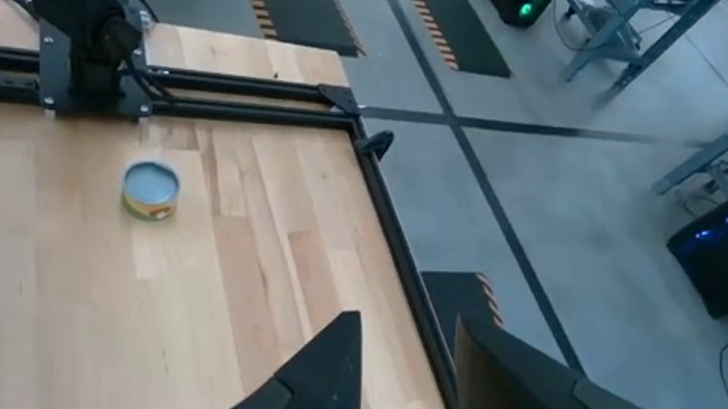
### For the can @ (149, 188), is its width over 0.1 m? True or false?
False

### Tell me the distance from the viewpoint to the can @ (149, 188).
0.578 m.

